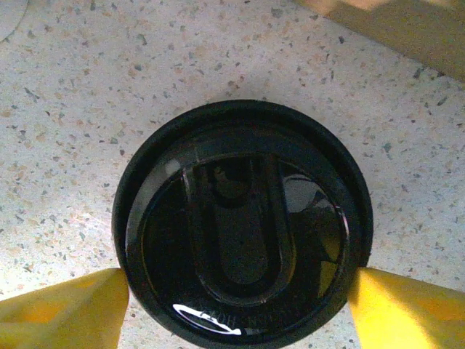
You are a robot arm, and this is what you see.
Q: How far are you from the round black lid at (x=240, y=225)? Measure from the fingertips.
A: 24 millimeters from the fingertips.
